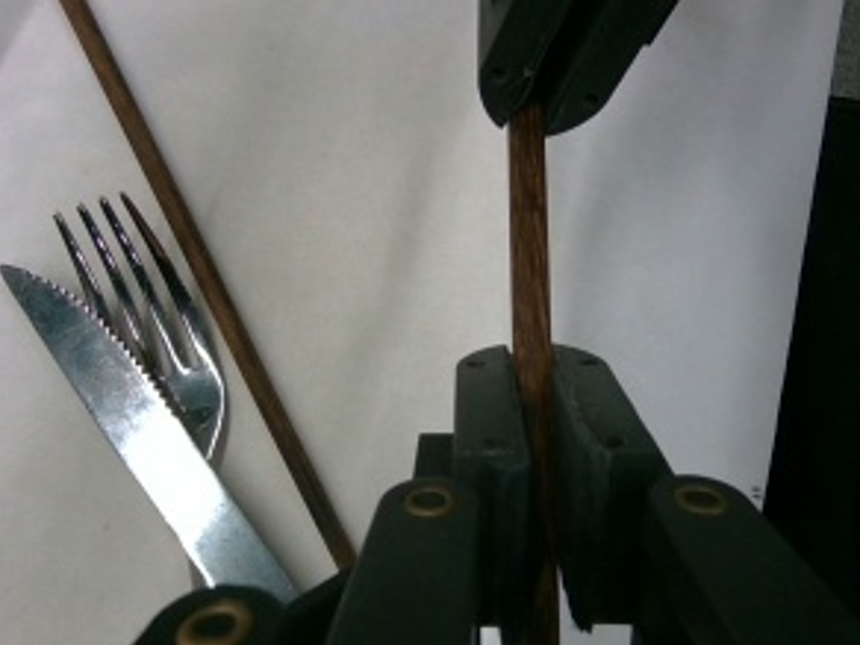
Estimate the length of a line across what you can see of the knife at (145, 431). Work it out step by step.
Actual size ≈ 1.4 cm
Endpoints: (117, 451), (173, 413)
Size in the image = √((173 − 117)² + (451 − 413)²) = 68 px
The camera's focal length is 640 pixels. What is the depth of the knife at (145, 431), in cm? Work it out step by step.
Distance = focal length × actual size / size in the image = 640 × 1.4 / 68 = 13.2 cm
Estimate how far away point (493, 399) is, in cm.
9.1
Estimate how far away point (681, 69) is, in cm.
18.0
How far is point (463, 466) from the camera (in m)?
0.08
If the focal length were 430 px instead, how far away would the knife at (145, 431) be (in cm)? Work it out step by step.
Distance = focal length × actual size / size in the image = 430 × 1.4 / 68 = 8.9 cm
